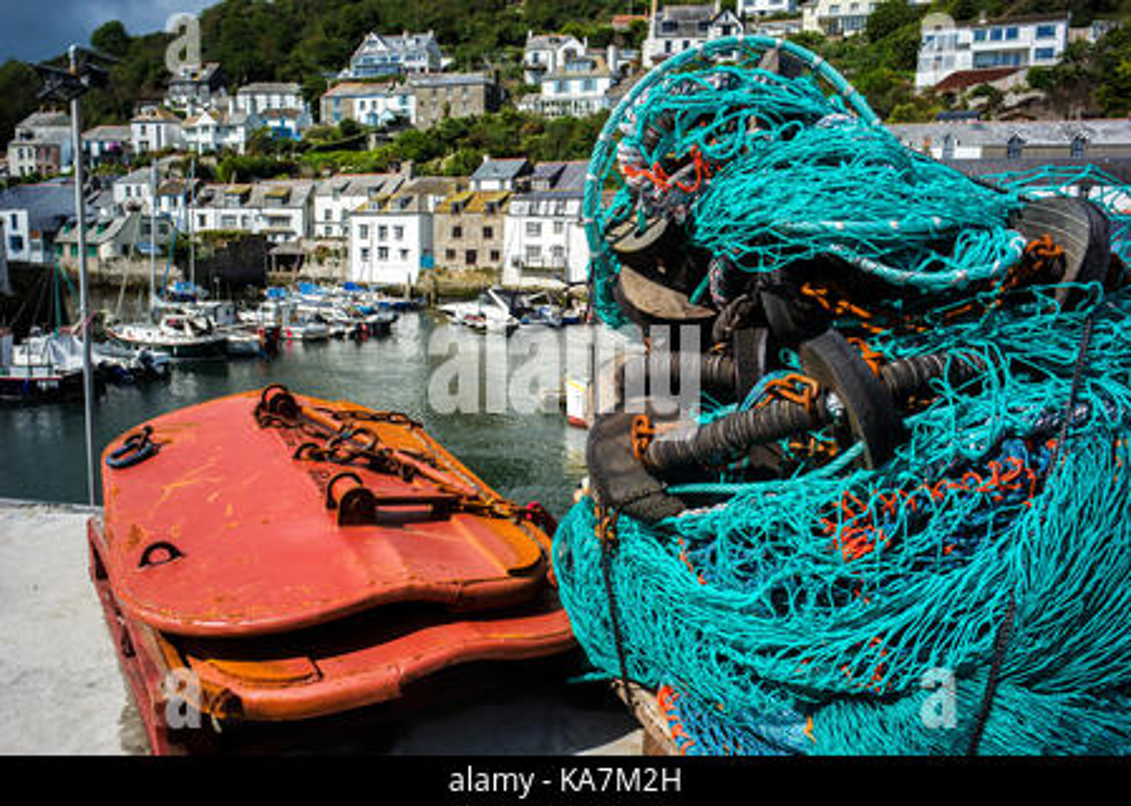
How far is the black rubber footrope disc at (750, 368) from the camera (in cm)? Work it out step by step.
Endpoints: (744, 329), (744, 399)
Actual size ≈ 26.6 cm
Apparent size = 399 - 329 = 70 px
Focal length ≈ 820 px
Depth = focal length × actual size / apparent size = 820 × 26.6 / 70 = 311.6 cm
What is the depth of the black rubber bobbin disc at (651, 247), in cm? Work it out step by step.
Endpoints: (610, 244), (683, 244)
Actual size ≈ 29.8 cm
Apparent size = 683 - 610 = 73 px
Depth = focal length × actual size / apparent size = 820 × 29.8 / 73 = 334.7 cm
